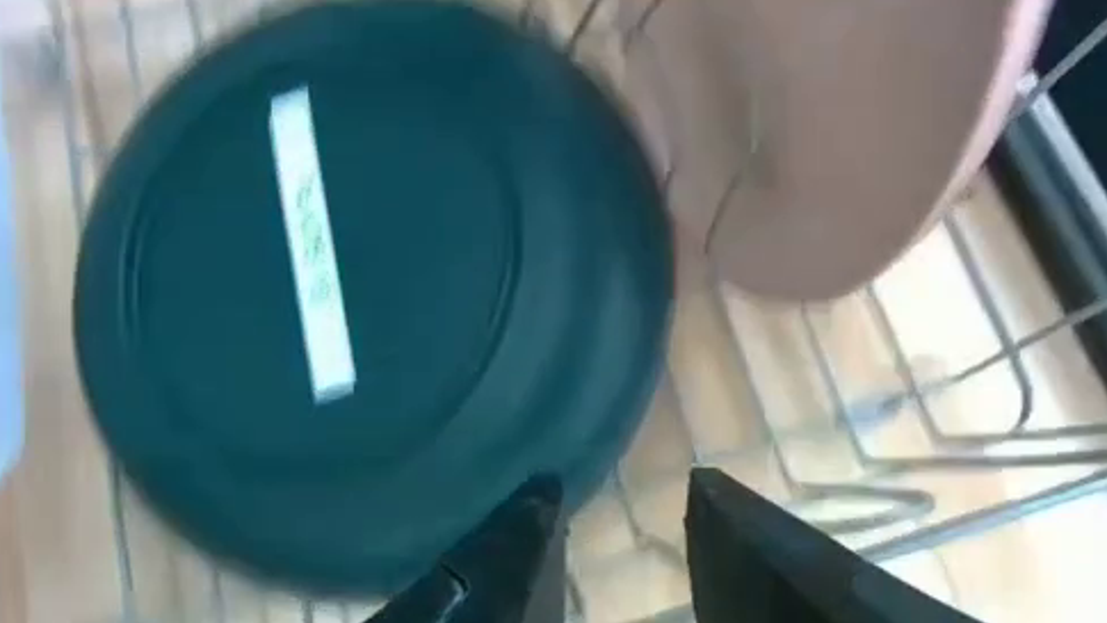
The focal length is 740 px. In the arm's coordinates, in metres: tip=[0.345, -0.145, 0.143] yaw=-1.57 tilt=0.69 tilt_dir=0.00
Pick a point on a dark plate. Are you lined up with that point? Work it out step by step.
Dark plate: pixel (503, 252)
Where the gripper would land if it went straight down: (607, 573)
Error right in the picture ≈ -0.030 m
Error up in the picture ≈ 0.075 m
Picture right, in the arm's axes = (cos(yaw), sin(yaw)) = (cos(-1.57), sin(-1.57)) = (0.001, -1.000)
Picture up, in the arm's axes = (-sin(yaw), cos(yaw)) = (1.000, 0.001)
Move = error right * picture right + error up * picture up = -0.030 * (0.001, -1.000) + 0.075 * (1.000, 0.001) = (0.075, 0.030) m
New position = tip + move = (0.345, -0.145) + (0.075, 0.030) = (0.420, -0.115) m
Distance to move = sqrt(0.075^2 + 0.030^2) = 0.081 m
Lined up (within 0.02 m)? 0.081 >= 0.02, so no
